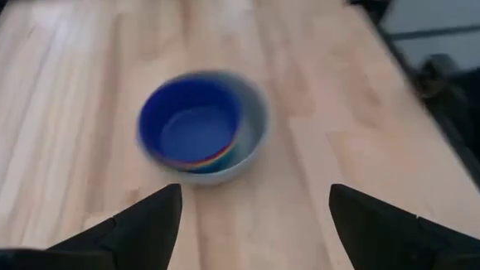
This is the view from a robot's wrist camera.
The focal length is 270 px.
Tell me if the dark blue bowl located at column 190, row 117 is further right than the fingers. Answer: no
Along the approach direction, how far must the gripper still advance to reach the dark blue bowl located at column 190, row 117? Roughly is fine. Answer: 25 centimeters along the approach axis.
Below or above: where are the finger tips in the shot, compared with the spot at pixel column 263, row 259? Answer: The finger tips appear above the spot at pixel column 263, row 259 in the shot.
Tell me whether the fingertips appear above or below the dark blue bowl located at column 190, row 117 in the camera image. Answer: The fingertips appear below the dark blue bowl located at column 190, row 117 in the camera image.
